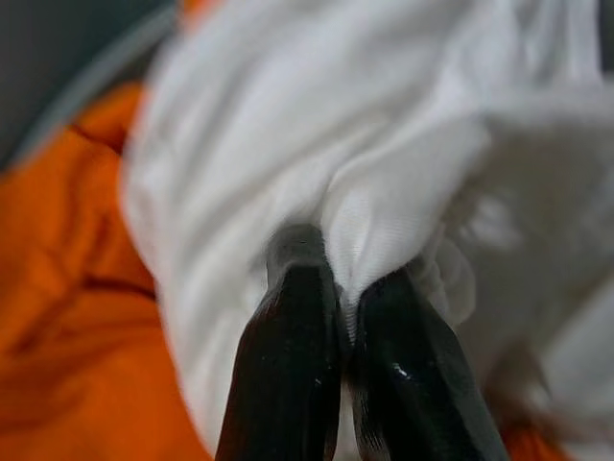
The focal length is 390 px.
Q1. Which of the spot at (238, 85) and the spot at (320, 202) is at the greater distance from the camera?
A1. spot at (238, 85)

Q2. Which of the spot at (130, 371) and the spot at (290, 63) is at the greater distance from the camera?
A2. spot at (130, 371)

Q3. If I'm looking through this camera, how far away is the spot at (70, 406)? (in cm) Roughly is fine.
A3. 13

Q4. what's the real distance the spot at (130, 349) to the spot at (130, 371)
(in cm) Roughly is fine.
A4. 1

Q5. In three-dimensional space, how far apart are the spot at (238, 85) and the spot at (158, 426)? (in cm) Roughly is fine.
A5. 11

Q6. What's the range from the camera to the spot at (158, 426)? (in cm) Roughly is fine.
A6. 12

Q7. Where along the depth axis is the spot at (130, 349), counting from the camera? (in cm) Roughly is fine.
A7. 14

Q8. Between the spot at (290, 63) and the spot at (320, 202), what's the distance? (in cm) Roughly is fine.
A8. 5

